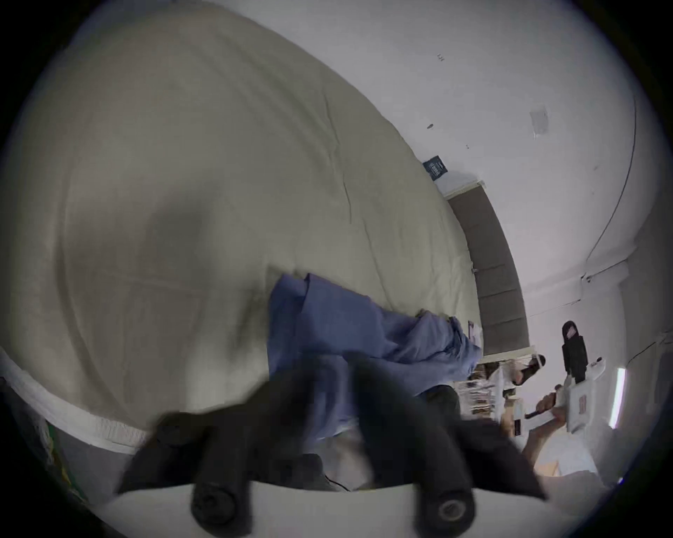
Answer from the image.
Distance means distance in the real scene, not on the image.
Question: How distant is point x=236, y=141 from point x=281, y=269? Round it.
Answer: About 15 centimeters.

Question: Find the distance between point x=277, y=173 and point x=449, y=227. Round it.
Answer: About 94 centimeters.

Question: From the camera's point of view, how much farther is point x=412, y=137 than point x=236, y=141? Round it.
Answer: About 79 centimeters.

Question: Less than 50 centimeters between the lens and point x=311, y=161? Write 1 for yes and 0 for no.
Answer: 1

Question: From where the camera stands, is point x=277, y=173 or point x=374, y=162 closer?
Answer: Point x=277, y=173.

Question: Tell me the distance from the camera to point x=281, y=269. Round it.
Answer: About 18 centimeters.

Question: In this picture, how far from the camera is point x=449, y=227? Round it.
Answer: About 88 centimeters.

